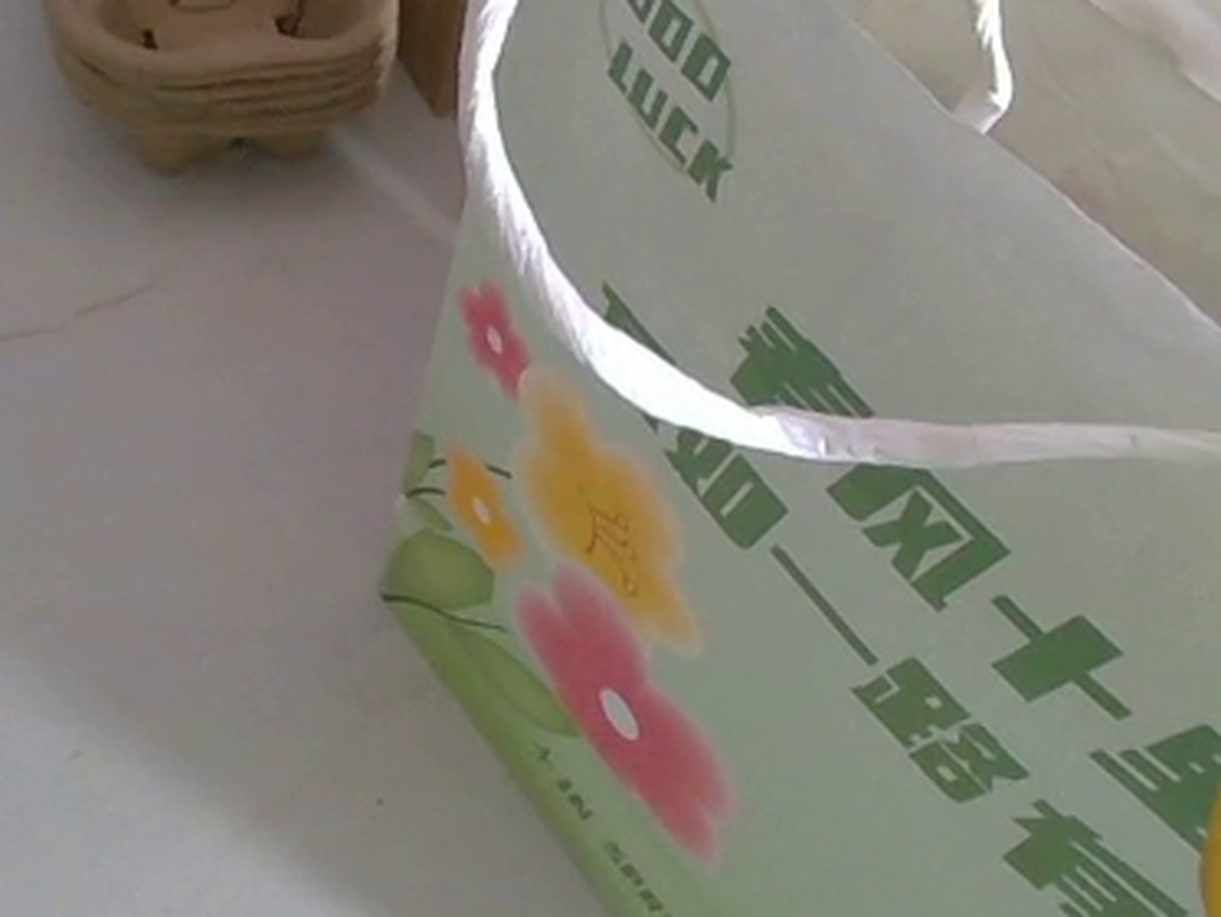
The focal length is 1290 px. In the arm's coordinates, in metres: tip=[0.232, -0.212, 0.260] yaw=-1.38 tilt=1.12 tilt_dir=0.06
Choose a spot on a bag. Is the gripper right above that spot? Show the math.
Bag: pixel (875, 705)
Spot straight below the gripper: below the picture
Error right in the picture ≈ 0.062 m
Error up in the picture ≈ 0.043 m
Picture right, in the arm's axes = (cos(yaw), sin(yaw)) = (cos(-1.38), sin(-1.38)) = (0.190, -0.982)
Picture up, in the arm's axes = (-sin(yaw), cos(yaw)) = (0.982, 0.190)
Move = error right × picture right + error up × picture up = 0.062 × (0.190, -0.982) + 0.043 × (0.982, 0.190) = (0.054, -0.053) m
Goal = tip + move = (0.232, -0.212) + (0.054, -0.053) = (0.286, -0.265) m
Length of the move = √(0.054² + (-0.053)²) = 0.076 m
Lined up (within 0.02 m)? 0.076 ≥ 0.02, so no
